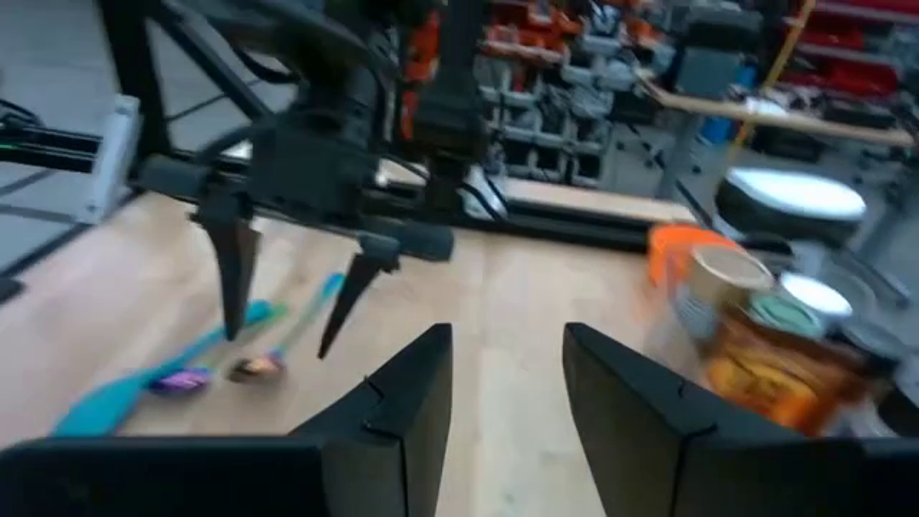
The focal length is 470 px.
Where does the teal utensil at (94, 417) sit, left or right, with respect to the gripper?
left
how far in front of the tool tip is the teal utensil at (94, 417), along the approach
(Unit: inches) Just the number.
5.8
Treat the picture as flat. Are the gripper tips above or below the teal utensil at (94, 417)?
above
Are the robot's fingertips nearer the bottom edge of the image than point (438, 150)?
yes
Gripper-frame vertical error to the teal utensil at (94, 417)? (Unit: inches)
5.6 down
